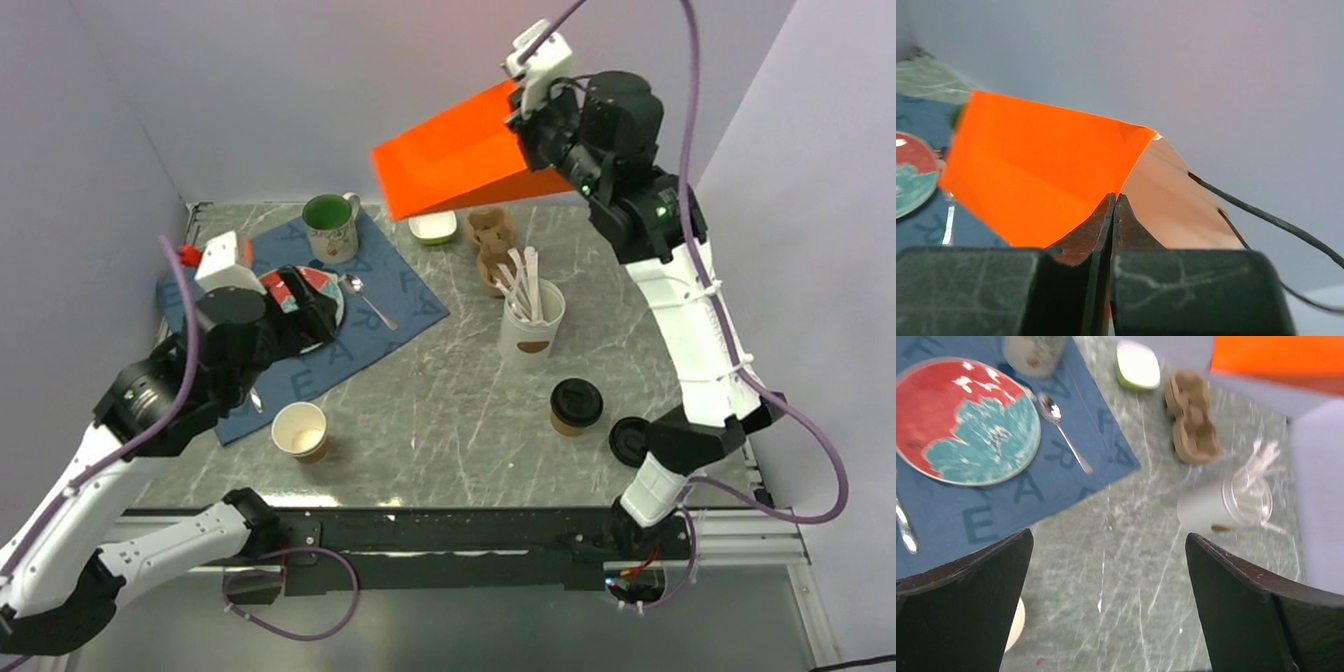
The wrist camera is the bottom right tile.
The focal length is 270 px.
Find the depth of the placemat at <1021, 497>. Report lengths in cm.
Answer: 45.9
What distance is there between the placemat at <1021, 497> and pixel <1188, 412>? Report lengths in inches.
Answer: 15.4
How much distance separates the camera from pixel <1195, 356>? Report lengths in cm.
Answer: 67.8
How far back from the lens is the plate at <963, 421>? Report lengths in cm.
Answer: 43.9
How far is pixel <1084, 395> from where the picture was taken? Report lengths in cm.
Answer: 56.1
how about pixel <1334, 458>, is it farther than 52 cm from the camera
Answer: Yes
